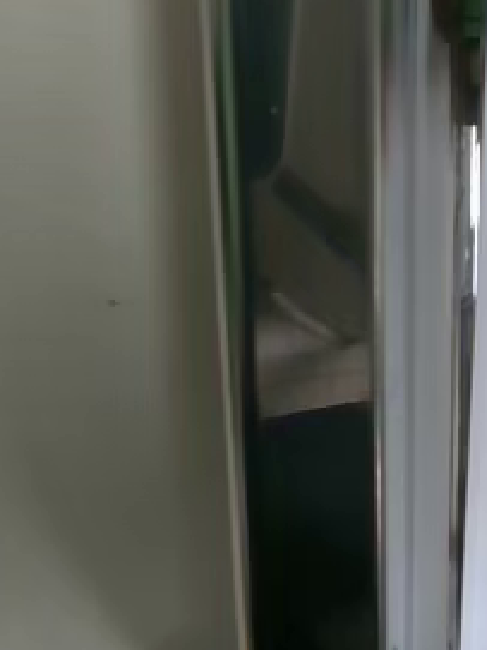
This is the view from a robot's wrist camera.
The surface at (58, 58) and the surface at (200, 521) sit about 5.1 cm from each other.
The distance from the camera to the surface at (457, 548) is 11.6 cm.
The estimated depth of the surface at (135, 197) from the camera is 9.4 cm.
